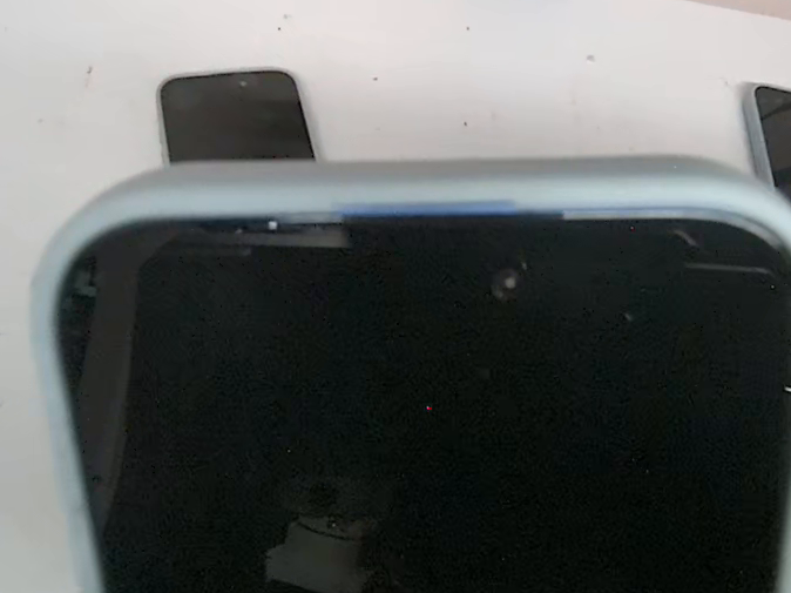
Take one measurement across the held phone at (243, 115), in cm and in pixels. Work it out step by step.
Real span ≈ 7.1 cm
Edge pixels: (161, 117), (304, 115)
Span in the image = sqrt((304 - 161)^2 + (117 - 115)^2) = 143 px
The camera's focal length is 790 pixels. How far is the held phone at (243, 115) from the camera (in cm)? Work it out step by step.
Distance from the camera = focal length * real span / span in the image = 790 * 7.1 / 143 = 39.2 cm
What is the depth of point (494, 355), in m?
0.07
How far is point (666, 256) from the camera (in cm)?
6.8
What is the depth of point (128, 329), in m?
0.07
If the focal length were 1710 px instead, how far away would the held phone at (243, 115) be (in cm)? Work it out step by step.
Distance from the camera = focal length * real span / span in the image = 1710 * 7.1 / 143 = 84.9 cm
